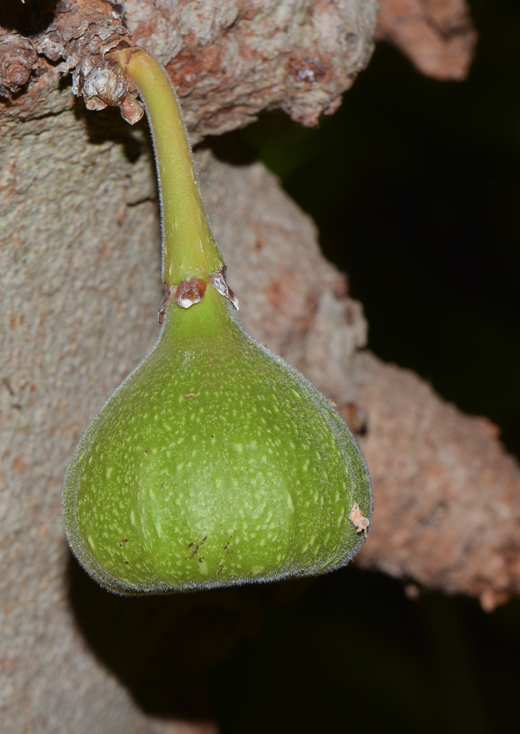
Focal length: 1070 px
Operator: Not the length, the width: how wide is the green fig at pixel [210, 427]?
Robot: 0.027 m
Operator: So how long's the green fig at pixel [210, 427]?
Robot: 0.056 m
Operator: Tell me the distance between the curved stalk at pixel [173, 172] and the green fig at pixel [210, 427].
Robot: 0.027 m
